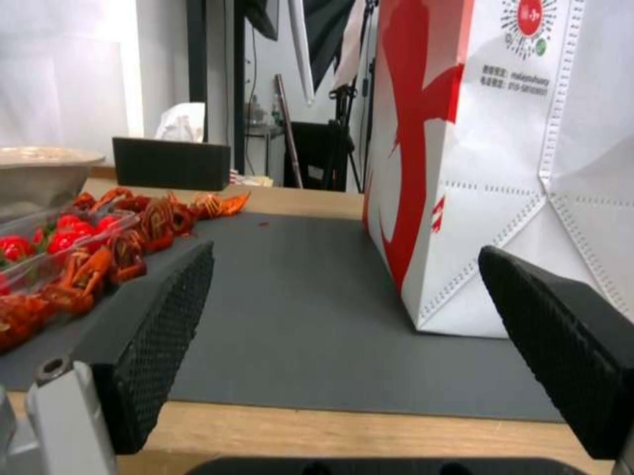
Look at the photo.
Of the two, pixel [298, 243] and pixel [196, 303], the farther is pixel [298, 243].
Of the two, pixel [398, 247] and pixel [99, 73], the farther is pixel [99, 73].
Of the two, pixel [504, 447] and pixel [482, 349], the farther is pixel [482, 349].
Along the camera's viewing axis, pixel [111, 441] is 76 millimetres out.
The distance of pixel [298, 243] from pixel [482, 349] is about 262 millimetres.
